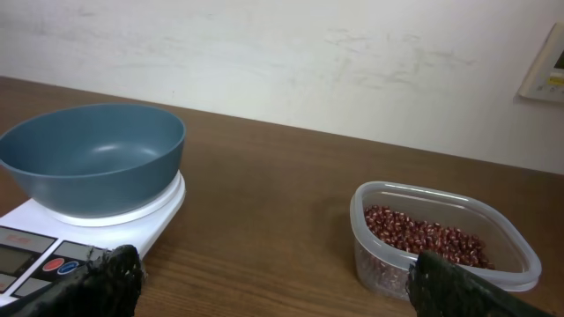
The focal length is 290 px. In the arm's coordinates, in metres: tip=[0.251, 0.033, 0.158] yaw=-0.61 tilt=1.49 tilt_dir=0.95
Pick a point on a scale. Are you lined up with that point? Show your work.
Scale: pixel (49, 240)
Spot straight below the gripper: below the picture
Gap right in the picture ≈ -0.207 m
Gap up in the picture ≈ 0.131 m
Picture right, in the arm's axes = (cos(yaw), sin(yaw)) = (cos(-0.61), sin(-0.61)) = (0.820, -0.573)
Picture up, in the arm's axes = (-sin(yaw), cos(yaw)) = (0.573, 0.820)
Move = gap right × picture right + gap up × picture up = -0.207 × (0.820, -0.573) + 0.131 × (0.573, 0.820) = (-0.095, 0.226) m
New position = tip + move = (0.251, 0.033) + (-0.095, 0.226) = (0.156, 0.259) m
Distance to move = √((-0.095)² + 0.226²) = 0.245 m
Lined up (within 0.02 m)? 0.245 ≥ 0.02, so no
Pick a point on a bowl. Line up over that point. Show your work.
Bowl: pixel (91, 155)
Spot straight below the gripper: below the picture
Gap right in the picture ≈ -0.228 m
Gap up in the picture ≈ 0.246 m
Picture right, in the arm's axes = (cos(yaw), sin(yaw)) = (cos(-0.61), sin(-0.61)) = (0.820, -0.573)
Picture up, in the arm's axes = (-sin(yaw), cos(yaw)) = (0.573, 0.820)
Move = gap right × picture right + gap up × picture up = -0.228 × (0.820, -0.573) + 0.246 × (0.573, 0.820) = (-0.046, 0.332) m
New position = tip + move = (0.251, 0.033) + (-0.046, 0.332) = (0.205, 0.365) m
Distance to move = √((-0.046)² + 0.332²) = 0.335 m
Lined up before the move (within 0.02 m)? 0.335 ≥ 0.02, so no
